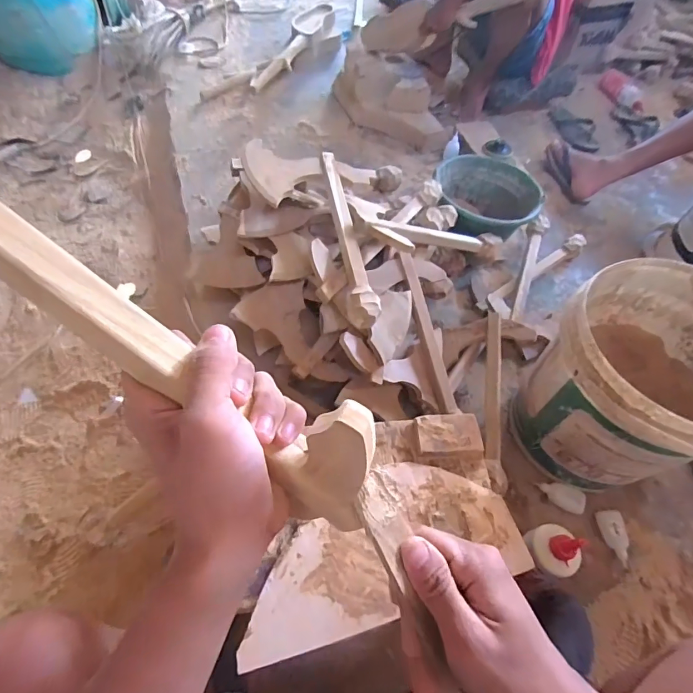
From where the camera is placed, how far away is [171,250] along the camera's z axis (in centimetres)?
114.7

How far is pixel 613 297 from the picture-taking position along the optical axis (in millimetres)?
718

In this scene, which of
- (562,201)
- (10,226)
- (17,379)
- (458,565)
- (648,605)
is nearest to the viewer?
(10,226)

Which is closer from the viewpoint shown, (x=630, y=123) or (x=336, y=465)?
(x=336, y=465)

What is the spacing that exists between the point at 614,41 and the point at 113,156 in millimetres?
1787

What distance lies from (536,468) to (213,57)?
5.811ft

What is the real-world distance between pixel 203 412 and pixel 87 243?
1198 mm

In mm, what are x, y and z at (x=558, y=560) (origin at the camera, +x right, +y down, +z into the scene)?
(278, 281, 545)

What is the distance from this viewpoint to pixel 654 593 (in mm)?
714

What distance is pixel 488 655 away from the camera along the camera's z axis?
0.755 ft

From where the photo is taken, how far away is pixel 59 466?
0.83m

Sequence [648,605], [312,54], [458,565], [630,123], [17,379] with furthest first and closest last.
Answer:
[312,54], [630,123], [17,379], [648,605], [458,565]

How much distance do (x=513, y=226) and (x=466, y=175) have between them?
0.21m

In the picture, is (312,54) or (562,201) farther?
(312,54)

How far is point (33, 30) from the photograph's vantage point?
1.34 m

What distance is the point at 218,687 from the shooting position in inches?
22.18

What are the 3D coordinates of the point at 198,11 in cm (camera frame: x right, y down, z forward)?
(-59.6, -135.2, 168.0)

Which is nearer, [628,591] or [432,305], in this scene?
[628,591]

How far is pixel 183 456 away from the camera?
208 mm

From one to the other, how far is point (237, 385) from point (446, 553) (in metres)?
0.17

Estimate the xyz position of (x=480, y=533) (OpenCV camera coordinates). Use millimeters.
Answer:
(176, 246, 548)

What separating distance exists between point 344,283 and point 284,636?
0.51m

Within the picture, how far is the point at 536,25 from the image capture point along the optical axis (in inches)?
43.26
